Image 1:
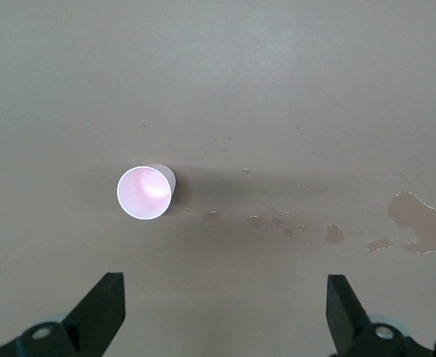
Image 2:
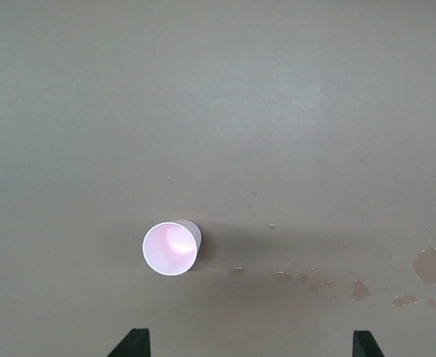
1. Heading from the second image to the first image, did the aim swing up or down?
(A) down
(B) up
(A) down
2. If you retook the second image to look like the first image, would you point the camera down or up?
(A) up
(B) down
(B) down
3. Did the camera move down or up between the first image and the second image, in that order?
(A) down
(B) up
(B) up
